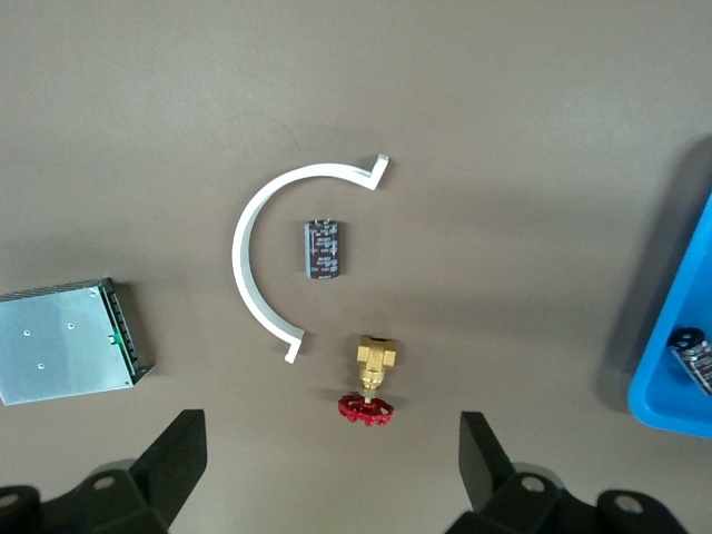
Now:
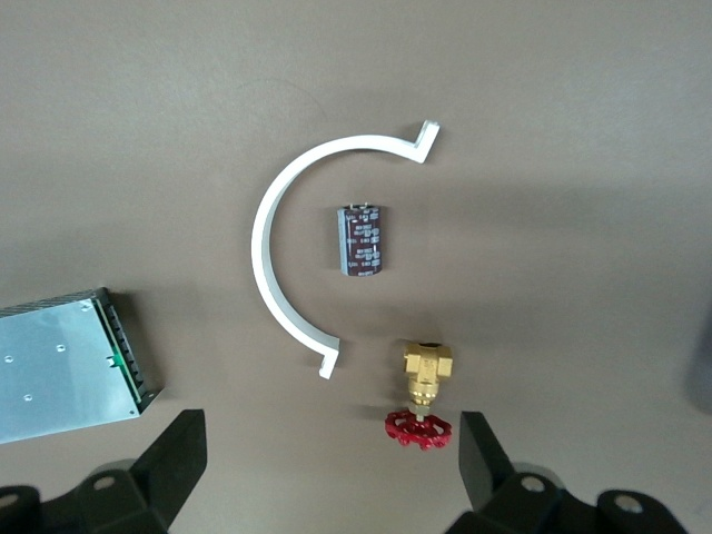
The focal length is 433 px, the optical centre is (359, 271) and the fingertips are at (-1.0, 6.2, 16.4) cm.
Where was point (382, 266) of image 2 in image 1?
[340, 272]
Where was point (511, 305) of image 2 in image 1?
[448, 309]
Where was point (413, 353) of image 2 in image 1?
[363, 345]
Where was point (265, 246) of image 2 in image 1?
[244, 250]
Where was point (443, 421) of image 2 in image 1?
[387, 404]
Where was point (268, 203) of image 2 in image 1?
[248, 215]
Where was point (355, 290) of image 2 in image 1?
[318, 291]
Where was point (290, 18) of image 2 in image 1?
[273, 66]
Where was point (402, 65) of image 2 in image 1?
[362, 108]
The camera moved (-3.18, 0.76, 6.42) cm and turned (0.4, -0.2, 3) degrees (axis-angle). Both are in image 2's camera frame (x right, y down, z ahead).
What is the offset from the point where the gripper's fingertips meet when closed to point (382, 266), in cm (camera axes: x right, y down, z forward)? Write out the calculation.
Same point in image 1: (340, 272)
Lens distortion: small
Without the rotation = (340, 272) rotated by (-0.4, 0.2, -3) degrees = (342, 276)
Parallax in x = 342 − 382 = -40 px
Pixels from centre = 342 − 359 = -17 px
Depth = (focal length × move right − pixels from centre × move ahead) ÷ parallax = (433 × (-3.18) − (-17) × 6.42) ÷ (-40) = (-1376.94 − (-109.14)) ÷ (-40) = -1267.8 ÷ (-40) = 31.7 cm
Right of the camera = (x − centre x) × depth ÷ focal length = (382 − 359) × 31.7 ÷ 433 = 1.7 cm
Down from the camera = (y − centre y) × depth ÷ focal length = (266 − 271) × 31.7 ÷ 433 = -0.4 cm
Offset = (right, down, depth) − fingertips = (1.7, -0.4, 31.7) − (-1.0, 6.2, 16.4) = (2.7, -6.6, 15.3) cm
Between the fingers? no
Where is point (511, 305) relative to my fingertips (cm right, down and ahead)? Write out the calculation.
Same point in image 1: (448, 309)
Lens distortion: small
Without the rotation = (448, 309) rotated by (-0.4, 0.2, -3) degrees = (452, 307)
Parallax in x = 452 − 511 = -59 px
Pixels from centre = 452 − 359 = 93 px
Depth = (focal length × move right − pixels from centre × move ahead) ÷ parallax = (433 × (-3.18) − 93 × 6.42) ÷ (-59) = (-1376.94 − 597.06) ÷ (-59) = -1974 ÷ (-59) = 33.5 cm
Right of the camera = (x − centre x) × depth ÷ focal length = (511 − 359) × 33.5 ÷ 433 = 11.8 cm
Down from the camera = (y − centre y) × depth ÷ focal length = (305 − 271) × 33.5 ÷ 433 = 2.6 cm
Offset = (right, down, depth) − fingertips = (11.8, 2.6, 33.5) − (-1.0, 6.2, 16.4) = (12.8, -3.6, 17.1) cm
Between the fingers? no
